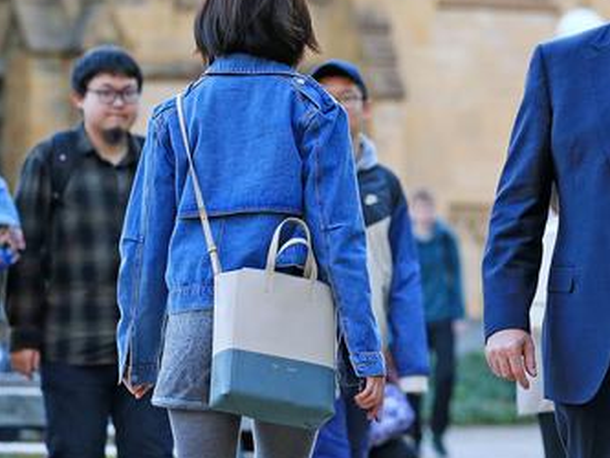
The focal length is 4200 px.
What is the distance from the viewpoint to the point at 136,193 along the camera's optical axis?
472 inches

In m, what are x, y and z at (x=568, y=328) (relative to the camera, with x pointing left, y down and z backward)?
(-0.70, 0.26, -11.09)

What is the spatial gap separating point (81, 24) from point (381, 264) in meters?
29.5

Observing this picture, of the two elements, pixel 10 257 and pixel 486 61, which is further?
pixel 486 61

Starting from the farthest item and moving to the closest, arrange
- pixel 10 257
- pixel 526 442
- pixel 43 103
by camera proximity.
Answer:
pixel 43 103 → pixel 526 442 → pixel 10 257

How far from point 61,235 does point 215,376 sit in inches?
182

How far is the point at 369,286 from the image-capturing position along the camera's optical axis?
1150 centimetres

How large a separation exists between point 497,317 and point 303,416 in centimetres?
60

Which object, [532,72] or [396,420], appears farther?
[396,420]

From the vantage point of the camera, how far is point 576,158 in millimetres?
11202

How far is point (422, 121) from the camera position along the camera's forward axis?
51503 millimetres

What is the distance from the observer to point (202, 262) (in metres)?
11.2

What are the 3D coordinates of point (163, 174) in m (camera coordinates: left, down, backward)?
(0.39, -0.15, -11.52)

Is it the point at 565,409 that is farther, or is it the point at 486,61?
the point at 486,61

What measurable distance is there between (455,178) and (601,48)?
40.5 meters

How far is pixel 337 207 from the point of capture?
11356mm

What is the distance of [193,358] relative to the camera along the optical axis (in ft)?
36.7

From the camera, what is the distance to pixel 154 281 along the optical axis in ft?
37.9

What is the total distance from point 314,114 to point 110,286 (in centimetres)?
403

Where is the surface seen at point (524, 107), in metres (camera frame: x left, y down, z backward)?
(-0.60, -0.33, -11.42)

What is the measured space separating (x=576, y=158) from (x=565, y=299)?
381 mm

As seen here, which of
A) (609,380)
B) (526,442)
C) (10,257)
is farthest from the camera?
(526,442)

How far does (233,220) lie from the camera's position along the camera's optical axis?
37.0 ft
